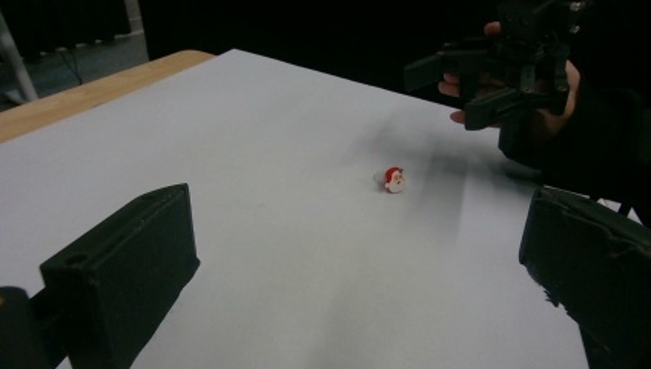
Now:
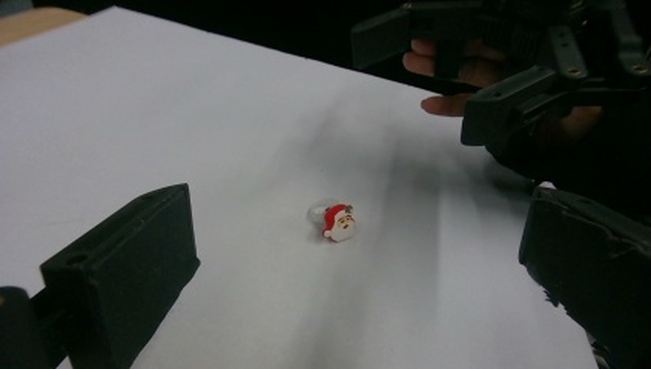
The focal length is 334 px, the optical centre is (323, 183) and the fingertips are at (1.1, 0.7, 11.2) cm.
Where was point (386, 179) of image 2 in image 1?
[426, 167]
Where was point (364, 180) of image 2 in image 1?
[410, 166]
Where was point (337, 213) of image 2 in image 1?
[393, 172]
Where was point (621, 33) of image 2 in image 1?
[557, 69]
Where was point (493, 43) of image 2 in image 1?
[496, 76]
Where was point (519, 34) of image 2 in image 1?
[510, 70]
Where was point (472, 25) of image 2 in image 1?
[482, 64]
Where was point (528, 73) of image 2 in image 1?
[502, 90]
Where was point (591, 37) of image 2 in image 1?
[549, 72]
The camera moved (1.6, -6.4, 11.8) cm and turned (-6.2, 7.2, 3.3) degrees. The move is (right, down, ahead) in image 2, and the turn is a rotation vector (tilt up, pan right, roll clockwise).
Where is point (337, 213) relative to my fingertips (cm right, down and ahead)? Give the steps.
Same point in image 1: (393, 172)
Lens distortion: small
With the camera's turn undone = (393, 172) rotated by (6.2, -7.2, -3.3) degrees = (349, 133)
Parallax in y = 133 - 213 = -80 px
Pixels from centre = 133 - 183 = -50 px
Depth = (focal length × move down - pixels from centre × move ahead) / parallax = (334 × (-6.4) - (-50) × 11.8) / (-80) = (-2137.6 - (-590)) / (-80) = -1547.6 / (-80) = 19.3 cm
Right of the camera = (x - centre x) × depth / focal length = (337 - 323) × 19.3 / 334 = 0.8 cm
Down from the camera = (y - centre y) × depth / focal length = (213 - 183) × 19.3 / 334 = 1.7 cm
Offset = (right, down, depth) - fingertips = (0.8, 1.7, 19.3) - (1.1, 0.7, 11.2) = (-0.3, 1.0, 8.1) cm
Is that point where the fingertips would close? no
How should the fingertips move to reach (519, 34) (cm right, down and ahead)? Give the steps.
Same point in image 1: (510, 70)
Lens distortion: small
With the camera's turn undone = (510, 70) rotated by (6.2, -7.2, -3.3) degrees = (457, 27)
Parallax in x = 457 - 519 = -62 px
Pixels from centre = 457 - 323 = 134 px
Depth = (focal length × move right - pixels from centre × move ahead) / parallax = (334 × 1.6 - 134 × 11.8) / (-62) = (534.4 - 1581.2) / (-62) = -1046.8 / (-62) = 16.9 cm
Right of the camera ≈ 10.0 cm
Down from the camera ≈ -7.7 cm
Offset = (right, down, depth) - fingertips = (10.0, -7.7, 16.9) - (1.1, 0.7, 11.2) = (8.9, -8.4, 5.7) cm
Is that point where the fingertips would close? no
